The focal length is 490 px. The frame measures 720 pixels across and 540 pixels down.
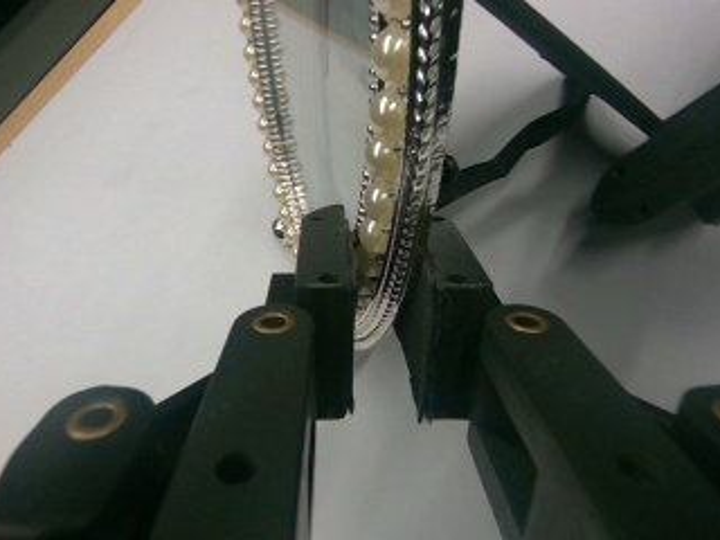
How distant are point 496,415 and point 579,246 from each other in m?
0.09

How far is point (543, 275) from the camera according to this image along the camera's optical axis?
153 millimetres

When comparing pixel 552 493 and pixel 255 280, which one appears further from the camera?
pixel 255 280

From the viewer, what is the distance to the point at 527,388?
6.4 cm

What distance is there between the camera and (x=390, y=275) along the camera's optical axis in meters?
0.09

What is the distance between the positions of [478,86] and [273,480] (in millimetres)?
191

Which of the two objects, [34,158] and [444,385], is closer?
[444,385]

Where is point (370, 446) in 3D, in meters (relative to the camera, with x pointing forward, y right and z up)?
(0.144, 0.003, -0.052)

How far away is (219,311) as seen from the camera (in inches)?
7.45

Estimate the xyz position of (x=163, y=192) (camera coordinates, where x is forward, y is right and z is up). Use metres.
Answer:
(0.240, -0.099, 0.039)

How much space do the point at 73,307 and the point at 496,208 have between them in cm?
19.1

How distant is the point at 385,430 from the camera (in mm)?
145

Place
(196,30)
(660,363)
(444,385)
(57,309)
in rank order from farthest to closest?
(196,30) → (57,309) → (660,363) → (444,385)

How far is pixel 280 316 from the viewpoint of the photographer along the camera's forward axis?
0.259 ft

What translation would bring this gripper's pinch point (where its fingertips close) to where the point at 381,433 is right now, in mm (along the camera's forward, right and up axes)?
(37, 6, -53)

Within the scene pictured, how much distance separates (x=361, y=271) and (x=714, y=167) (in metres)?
0.09

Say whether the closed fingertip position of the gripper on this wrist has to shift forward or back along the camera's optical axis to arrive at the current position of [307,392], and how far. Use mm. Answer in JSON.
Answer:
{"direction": "back", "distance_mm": 44}

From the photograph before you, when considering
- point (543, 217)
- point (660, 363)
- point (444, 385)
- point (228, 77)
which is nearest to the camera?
point (444, 385)

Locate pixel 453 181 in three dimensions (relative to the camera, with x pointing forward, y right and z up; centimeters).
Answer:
(17.3, 3.3, 3.1)

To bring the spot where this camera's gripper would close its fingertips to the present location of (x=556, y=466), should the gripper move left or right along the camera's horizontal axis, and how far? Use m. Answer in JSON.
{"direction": "right", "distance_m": 0.021}

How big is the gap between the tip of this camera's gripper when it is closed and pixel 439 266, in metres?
0.02

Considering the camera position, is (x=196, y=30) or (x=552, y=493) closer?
(x=552, y=493)

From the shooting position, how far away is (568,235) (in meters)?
0.16

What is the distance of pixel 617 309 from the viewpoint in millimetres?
141

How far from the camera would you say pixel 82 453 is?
0.177 feet

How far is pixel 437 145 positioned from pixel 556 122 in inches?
4.83

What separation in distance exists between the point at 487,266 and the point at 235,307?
0.312ft
